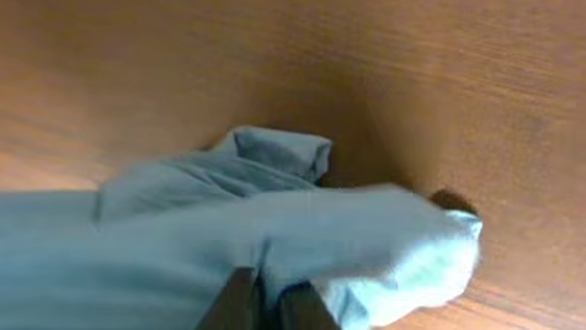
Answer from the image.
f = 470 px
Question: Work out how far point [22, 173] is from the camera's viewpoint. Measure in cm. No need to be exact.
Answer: Close to 49 cm.

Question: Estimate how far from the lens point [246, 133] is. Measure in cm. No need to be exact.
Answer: About 42 cm from the camera.

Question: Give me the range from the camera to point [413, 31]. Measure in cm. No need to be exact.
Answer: I'd say 40 cm.

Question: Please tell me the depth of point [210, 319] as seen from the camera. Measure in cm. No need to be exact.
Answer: About 8 cm.

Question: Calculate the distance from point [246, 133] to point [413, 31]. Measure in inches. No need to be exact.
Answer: I'd say 7 in.

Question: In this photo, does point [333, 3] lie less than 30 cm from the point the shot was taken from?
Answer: no

